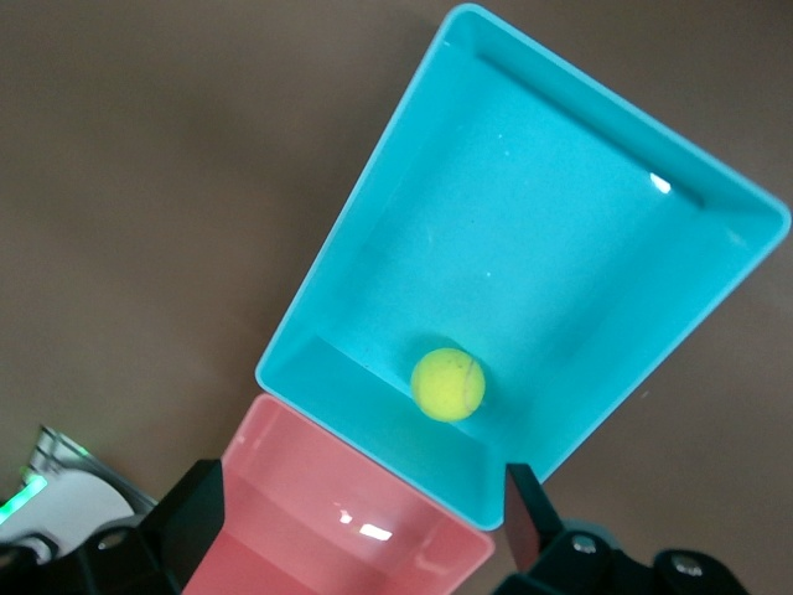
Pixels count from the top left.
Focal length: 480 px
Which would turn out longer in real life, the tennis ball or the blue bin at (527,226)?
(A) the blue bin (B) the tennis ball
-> A
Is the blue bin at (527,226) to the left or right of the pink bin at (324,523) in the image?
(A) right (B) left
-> A
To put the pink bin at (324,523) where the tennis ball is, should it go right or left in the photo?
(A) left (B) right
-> B
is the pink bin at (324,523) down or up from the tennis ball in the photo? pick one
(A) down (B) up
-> A
